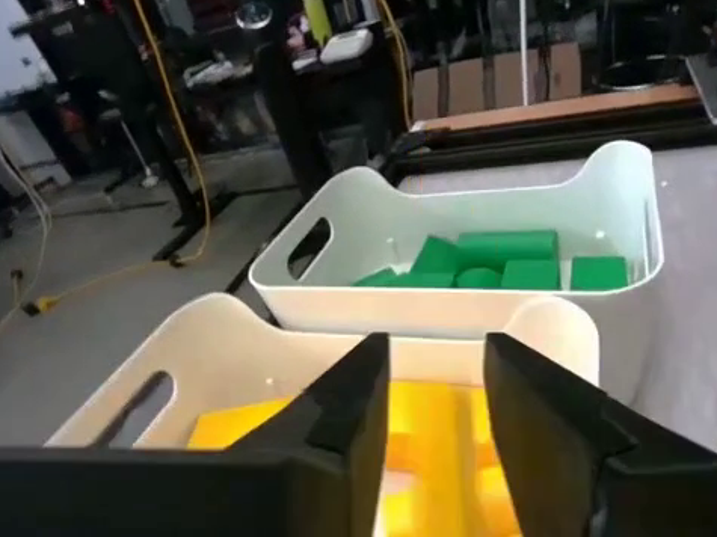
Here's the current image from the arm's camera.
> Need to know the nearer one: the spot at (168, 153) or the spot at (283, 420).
the spot at (283, 420)
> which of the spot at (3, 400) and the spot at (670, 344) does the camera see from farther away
the spot at (3, 400)
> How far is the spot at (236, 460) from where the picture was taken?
3.6 cm
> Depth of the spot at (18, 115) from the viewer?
323.5 cm
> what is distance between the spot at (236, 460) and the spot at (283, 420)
3.3 cm
